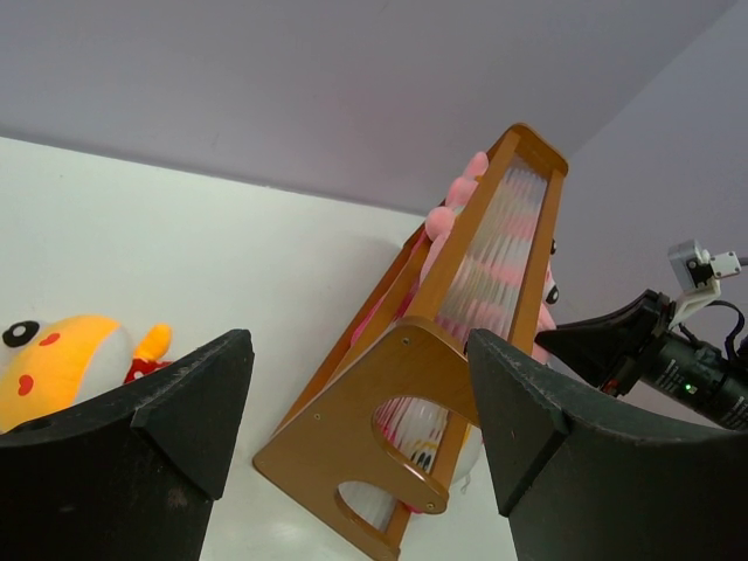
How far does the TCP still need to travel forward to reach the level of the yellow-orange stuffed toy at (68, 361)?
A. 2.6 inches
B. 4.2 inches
B. 4.2 inches
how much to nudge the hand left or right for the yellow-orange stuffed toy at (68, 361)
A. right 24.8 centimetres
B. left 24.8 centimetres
B. left 24.8 centimetres
